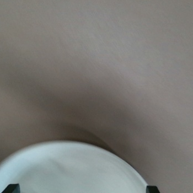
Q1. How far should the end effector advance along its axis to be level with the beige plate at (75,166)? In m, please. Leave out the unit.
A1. 0.074

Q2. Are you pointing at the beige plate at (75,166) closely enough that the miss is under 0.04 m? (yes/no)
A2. yes

